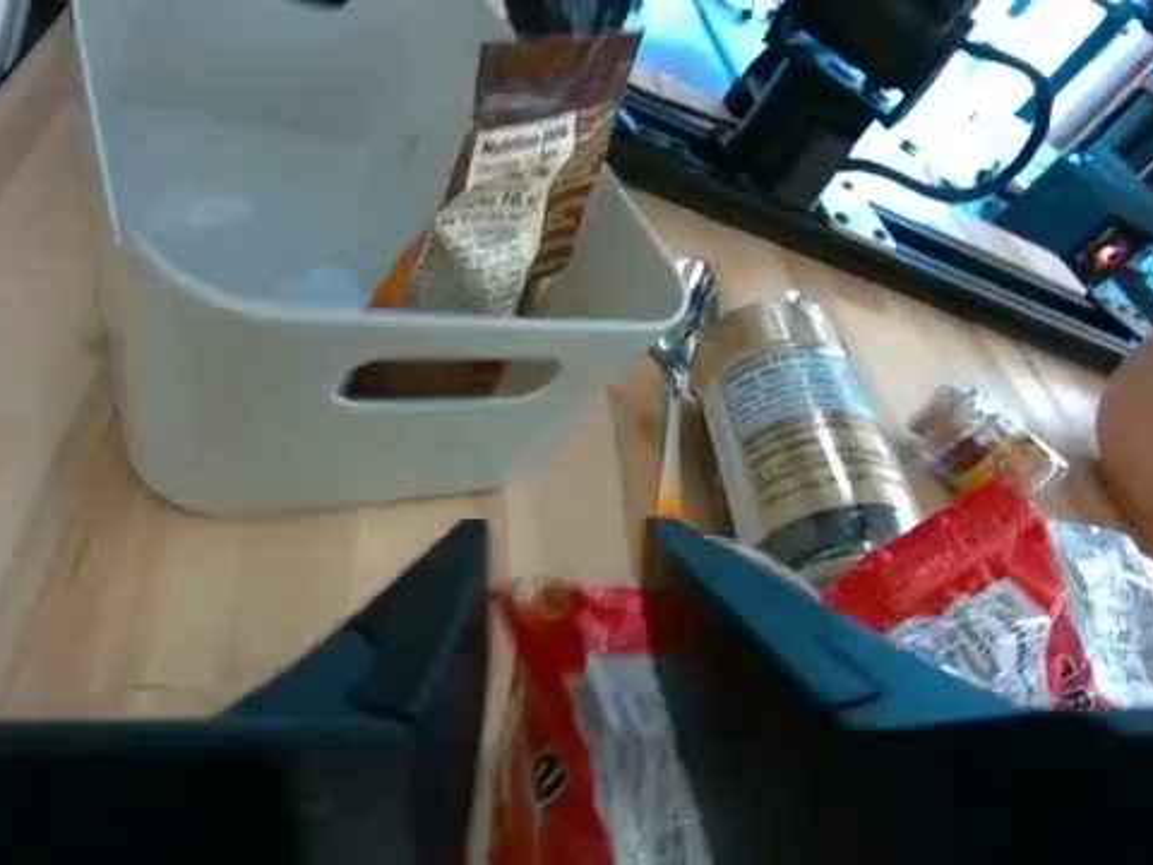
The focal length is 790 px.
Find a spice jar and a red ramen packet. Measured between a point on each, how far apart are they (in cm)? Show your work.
Spice jar: pixel (974, 433), depth: about 34.6 cm
Red ramen packet: pixel (594, 806), depth: about 8.9 cm
Gap in the image plane: about 20.2 cm
Depth gap = 34.6 - 8.9 = 25.7 cm
Straight-line distance = sqrt(gap in the image plane^2 + depth gap^2) = sqrt(20.2^2 + 25.7^2) = 32.7 cm
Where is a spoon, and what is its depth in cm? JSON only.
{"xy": [680, 380], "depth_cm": 32.0}
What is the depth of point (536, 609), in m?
0.10
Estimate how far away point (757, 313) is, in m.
0.29
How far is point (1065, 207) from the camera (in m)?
2.96
